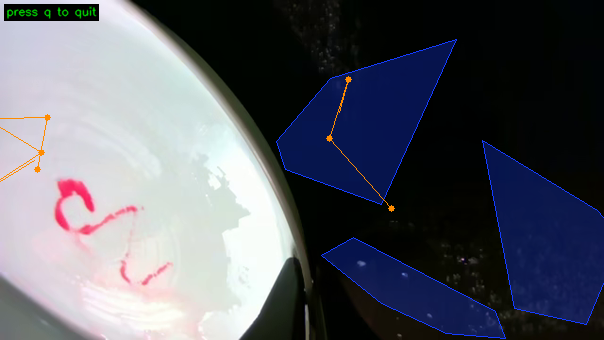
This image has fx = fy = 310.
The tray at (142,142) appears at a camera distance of 9.6 centimetres.
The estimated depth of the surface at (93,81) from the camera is 9.2 centimetres.
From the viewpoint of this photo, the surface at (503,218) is 7.6 centimetres away.
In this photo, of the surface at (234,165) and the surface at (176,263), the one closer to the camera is the surface at (234,165).
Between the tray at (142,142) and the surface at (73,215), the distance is 5.4 centimetres.
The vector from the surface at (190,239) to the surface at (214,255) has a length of 1.0 centimetres.
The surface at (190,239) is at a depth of 10.7 centimetres.
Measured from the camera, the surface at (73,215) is 12.0 centimetres away.
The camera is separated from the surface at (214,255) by 10.7 centimetres.
